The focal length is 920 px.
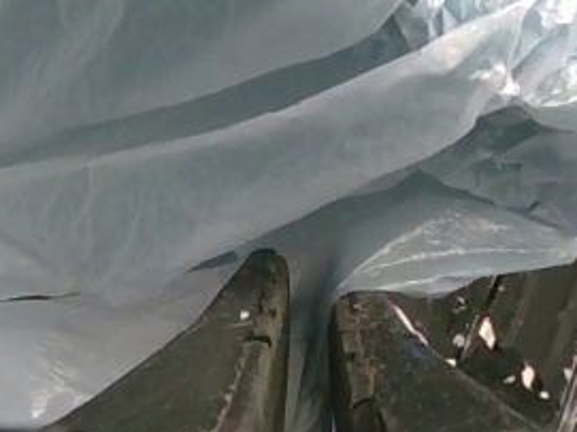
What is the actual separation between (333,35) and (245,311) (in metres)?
0.036

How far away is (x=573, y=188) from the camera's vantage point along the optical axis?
0.130 metres

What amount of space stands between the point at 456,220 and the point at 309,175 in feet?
0.080

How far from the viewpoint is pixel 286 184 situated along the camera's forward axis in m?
0.127

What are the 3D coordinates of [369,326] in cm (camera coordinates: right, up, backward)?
(1.0, -1.3, -10.8)

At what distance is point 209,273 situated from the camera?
0.504ft

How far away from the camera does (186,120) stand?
0.463 feet

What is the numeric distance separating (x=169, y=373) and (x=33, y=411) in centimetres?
9.6

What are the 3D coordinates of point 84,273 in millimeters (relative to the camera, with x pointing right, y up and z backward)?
(-37, -10, -172)

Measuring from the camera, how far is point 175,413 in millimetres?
84

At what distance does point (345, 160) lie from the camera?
0.394ft

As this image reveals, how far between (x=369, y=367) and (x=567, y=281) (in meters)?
0.421

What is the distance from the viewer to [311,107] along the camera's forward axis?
0.379ft

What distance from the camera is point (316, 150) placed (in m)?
0.120

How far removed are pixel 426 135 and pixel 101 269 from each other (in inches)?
2.98

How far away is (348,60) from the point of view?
0.394ft

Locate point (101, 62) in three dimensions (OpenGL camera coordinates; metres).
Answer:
(-0.029, 0.024, -0.141)
